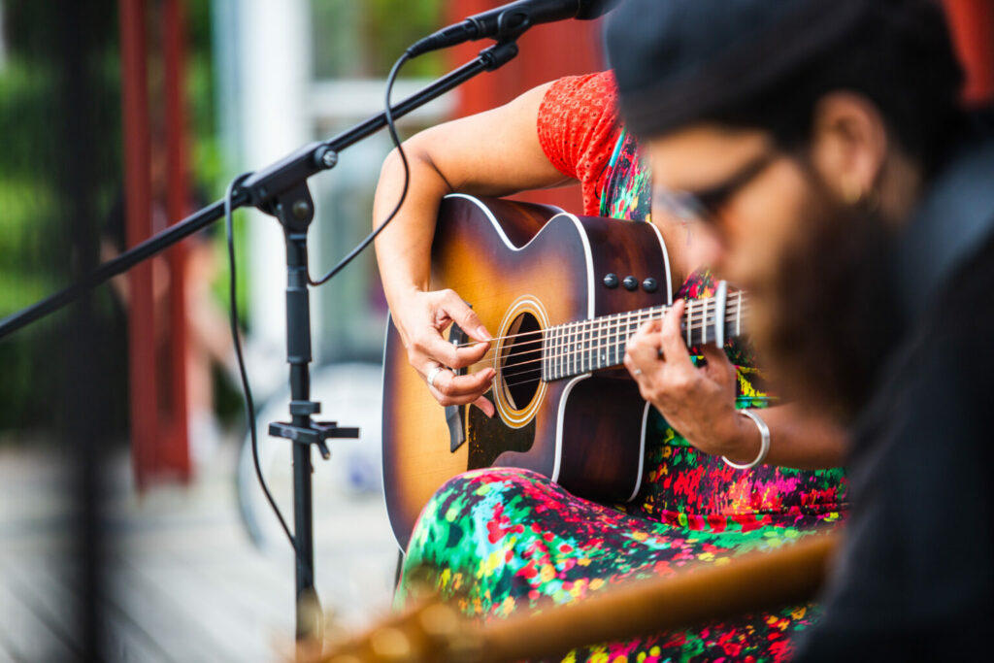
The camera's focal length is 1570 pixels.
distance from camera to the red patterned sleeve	7.3 ft
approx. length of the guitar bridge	0.6 ft
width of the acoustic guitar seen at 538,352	1.2 ft
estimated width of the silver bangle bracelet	0.2 ft
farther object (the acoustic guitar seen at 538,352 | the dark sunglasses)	the acoustic guitar
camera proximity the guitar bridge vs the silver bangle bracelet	the silver bangle bracelet
